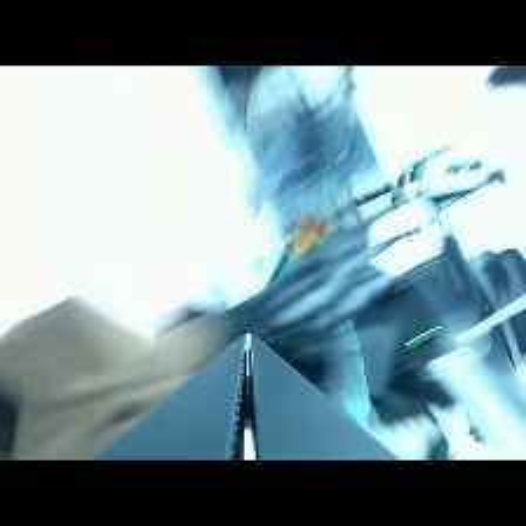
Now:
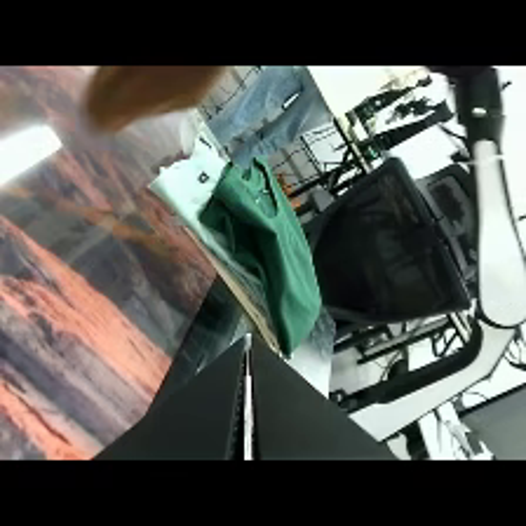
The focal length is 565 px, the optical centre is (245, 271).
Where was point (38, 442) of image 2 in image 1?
out of view
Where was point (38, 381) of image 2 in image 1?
out of view
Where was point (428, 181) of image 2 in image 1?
[483, 262]
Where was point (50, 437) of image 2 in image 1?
out of view
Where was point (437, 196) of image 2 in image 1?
[492, 277]
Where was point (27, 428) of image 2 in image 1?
out of view
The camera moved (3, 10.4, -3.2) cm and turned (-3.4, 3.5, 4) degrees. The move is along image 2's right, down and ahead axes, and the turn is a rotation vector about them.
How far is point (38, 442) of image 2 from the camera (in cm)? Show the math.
Match in image 1: out of view, so can't triangulate
Depth: about 50.3 cm
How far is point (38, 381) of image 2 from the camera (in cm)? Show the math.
Match in image 1: out of view, so can't triangulate
Depth: about 52.7 cm
